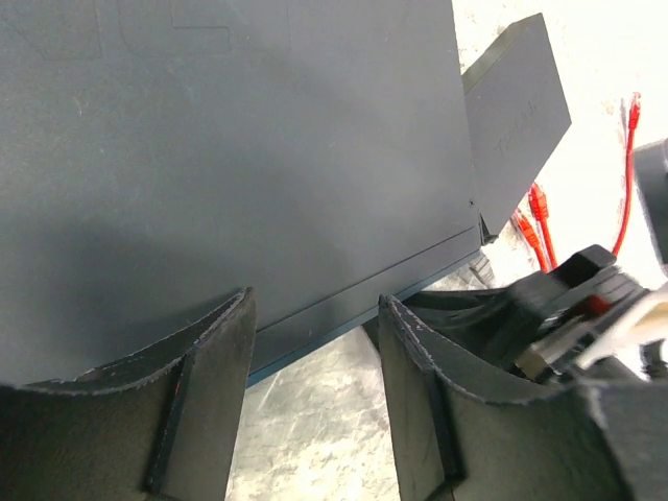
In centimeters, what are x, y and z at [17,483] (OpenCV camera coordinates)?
(-3.3, 2.4, 4.3)

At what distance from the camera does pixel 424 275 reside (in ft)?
0.726

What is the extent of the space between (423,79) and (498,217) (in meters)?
0.127

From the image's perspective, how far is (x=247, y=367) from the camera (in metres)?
0.138

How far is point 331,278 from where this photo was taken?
182mm

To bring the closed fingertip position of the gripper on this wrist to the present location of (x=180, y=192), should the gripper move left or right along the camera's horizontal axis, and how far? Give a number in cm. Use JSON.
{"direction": "left", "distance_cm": 4.5}

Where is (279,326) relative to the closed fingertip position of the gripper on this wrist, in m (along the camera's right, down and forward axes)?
(-0.016, 0.012, 0.017)

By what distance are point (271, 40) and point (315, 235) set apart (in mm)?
79

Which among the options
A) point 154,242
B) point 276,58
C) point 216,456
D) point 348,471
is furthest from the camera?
point 348,471

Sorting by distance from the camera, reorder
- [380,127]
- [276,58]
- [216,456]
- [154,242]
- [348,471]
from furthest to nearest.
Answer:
[348,471] > [380,127] > [276,58] > [154,242] > [216,456]

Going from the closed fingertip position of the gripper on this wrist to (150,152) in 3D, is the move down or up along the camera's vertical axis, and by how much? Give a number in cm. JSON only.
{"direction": "up", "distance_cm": 5.0}

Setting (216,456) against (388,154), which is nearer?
(216,456)

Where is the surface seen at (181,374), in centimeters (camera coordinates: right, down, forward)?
(-3.0, 2.4, 8.0)

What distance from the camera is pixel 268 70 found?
15.7 cm

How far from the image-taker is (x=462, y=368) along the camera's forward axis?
0.082 meters

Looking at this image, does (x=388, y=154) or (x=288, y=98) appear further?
(x=388, y=154)

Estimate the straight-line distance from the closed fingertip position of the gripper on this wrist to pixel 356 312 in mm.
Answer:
48

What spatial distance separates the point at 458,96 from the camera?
0.758 ft

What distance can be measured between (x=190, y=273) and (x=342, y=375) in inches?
5.42

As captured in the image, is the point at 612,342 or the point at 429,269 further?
the point at 429,269

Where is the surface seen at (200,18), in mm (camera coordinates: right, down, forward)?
(-45, -81, 139)

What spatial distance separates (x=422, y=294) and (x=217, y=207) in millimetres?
125

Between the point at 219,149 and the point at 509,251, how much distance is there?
0.289 meters

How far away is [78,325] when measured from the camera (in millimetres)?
119

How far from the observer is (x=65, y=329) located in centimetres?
11.7

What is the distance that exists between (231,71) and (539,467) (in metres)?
0.148

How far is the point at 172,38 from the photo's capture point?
0.133 m
